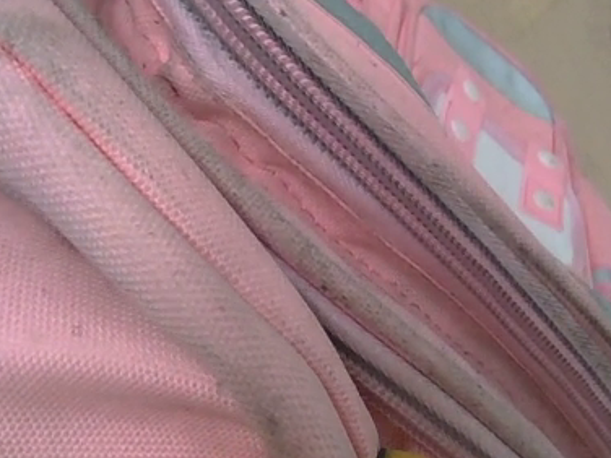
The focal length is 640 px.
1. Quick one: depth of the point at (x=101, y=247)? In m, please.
It's 0.082 m away.
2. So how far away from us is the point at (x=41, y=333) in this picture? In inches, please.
3.6 in.
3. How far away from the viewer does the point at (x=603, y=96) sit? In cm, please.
49.8 cm.
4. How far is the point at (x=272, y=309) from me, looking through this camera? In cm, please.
About 8.3 cm.
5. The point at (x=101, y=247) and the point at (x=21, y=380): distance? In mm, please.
Straight line: 25 mm.
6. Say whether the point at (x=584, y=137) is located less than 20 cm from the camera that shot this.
Nope
